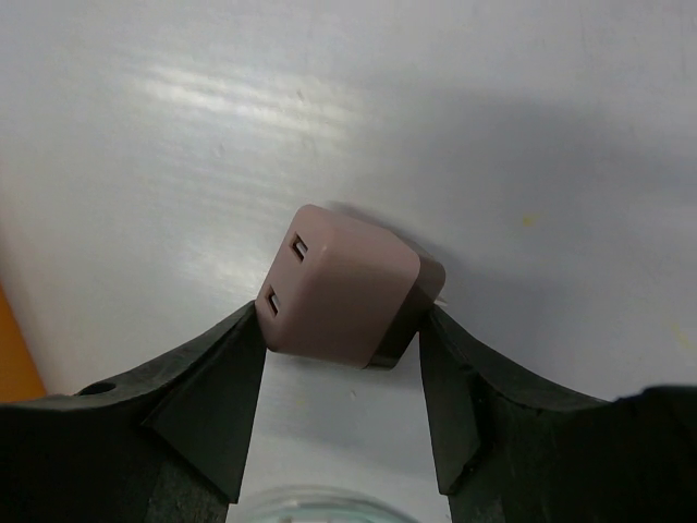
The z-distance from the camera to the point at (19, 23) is 13.7 centimeters.
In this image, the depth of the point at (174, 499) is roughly 7.8 centimeters.
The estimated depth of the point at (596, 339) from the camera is 15.4 centimeters.
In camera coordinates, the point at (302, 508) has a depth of 18.1 centimeters.
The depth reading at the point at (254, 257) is 15.3 centimeters.
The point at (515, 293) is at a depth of 15.1 centimeters.
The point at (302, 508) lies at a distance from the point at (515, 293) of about 12.7 centimeters.
